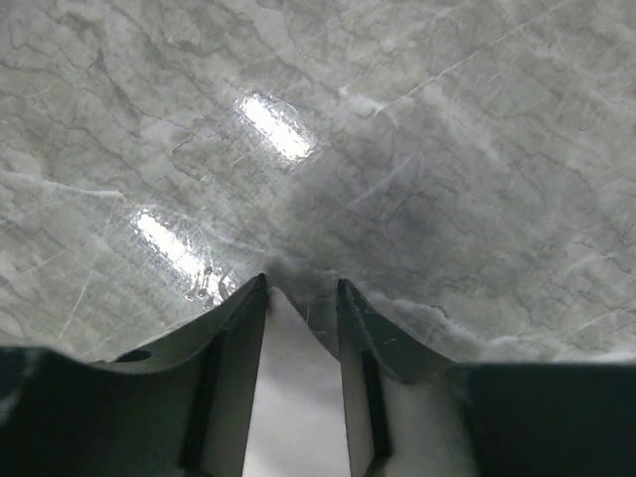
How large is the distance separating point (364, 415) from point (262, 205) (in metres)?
0.097

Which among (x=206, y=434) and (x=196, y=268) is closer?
(x=206, y=434)

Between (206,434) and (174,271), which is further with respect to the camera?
(174,271)

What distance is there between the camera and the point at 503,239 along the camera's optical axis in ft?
0.485

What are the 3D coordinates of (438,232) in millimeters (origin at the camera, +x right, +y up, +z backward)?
(47, 3, -148)

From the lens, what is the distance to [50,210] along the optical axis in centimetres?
15.3

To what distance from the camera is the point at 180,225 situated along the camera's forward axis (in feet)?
0.500

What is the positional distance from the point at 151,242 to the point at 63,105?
6.1cm

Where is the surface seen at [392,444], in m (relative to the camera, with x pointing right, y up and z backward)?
(0.011, -0.031, -0.058)

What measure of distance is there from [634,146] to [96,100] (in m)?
0.200

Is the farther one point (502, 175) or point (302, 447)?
point (302, 447)

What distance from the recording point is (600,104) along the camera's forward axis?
0.454 ft

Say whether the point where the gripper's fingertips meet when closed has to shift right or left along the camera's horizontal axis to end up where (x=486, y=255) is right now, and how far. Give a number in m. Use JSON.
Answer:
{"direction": "right", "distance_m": 0.071}

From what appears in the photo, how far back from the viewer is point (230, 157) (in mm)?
147

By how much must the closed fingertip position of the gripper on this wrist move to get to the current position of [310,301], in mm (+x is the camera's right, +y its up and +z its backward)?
(4, -6, -6)

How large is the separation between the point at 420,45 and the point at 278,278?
0.101 metres

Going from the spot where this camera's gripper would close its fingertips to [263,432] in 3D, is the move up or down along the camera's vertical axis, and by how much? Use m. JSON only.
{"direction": "down", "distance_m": 0.064}

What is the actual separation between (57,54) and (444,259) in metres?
0.166

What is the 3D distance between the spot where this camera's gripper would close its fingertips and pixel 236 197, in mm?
43

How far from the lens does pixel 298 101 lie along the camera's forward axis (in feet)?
0.469

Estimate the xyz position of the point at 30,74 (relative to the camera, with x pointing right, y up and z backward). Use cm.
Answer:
(-10.8, 6.3, -14.5)

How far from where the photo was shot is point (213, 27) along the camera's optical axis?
140 mm

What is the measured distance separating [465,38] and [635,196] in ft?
0.283

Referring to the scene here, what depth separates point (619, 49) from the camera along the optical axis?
0.135m

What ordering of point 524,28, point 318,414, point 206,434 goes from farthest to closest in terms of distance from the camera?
point 318,414
point 524,28
point 206,434

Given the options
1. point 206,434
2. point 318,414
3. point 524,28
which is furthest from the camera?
point 318,414

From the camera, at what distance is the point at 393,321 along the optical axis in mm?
154
